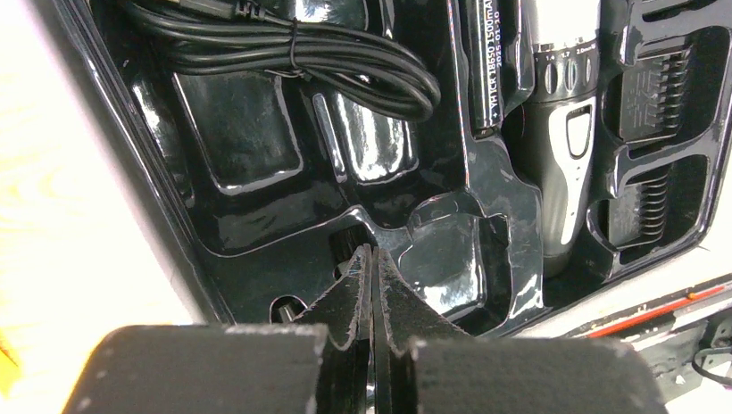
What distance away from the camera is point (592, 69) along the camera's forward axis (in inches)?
6.03

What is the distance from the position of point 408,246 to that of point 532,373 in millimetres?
125

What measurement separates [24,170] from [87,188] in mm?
21

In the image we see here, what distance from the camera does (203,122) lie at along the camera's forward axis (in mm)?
152

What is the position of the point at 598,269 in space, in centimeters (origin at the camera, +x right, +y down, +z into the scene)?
(12.6, 3.4, 20.5)

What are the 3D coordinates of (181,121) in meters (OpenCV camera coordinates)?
(-0.070, -0.032, 0.148)

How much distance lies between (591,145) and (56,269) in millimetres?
237

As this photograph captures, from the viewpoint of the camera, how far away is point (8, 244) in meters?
0.156

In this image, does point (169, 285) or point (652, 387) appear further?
point (169, 285)

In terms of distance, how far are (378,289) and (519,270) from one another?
10.7cm

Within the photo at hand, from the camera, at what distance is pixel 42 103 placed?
0.143 metres

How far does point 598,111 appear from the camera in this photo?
6.81 inches

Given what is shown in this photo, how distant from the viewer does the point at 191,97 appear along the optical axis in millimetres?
148

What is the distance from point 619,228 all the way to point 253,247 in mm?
188

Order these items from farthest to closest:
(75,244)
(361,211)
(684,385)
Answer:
(684,385), (75,244), (361,211)

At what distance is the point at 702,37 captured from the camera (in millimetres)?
169

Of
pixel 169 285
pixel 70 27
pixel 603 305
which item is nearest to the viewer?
pixel 70 27

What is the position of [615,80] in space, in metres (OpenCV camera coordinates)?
(0.113, -0.057, 0.171)

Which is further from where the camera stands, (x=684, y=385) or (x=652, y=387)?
(x=684, y=385)

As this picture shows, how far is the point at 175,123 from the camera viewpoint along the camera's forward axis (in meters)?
0.146

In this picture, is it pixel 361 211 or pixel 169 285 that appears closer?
pixel 169 285

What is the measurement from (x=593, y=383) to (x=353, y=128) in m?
0.142

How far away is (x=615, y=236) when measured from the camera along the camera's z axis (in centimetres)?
20.3
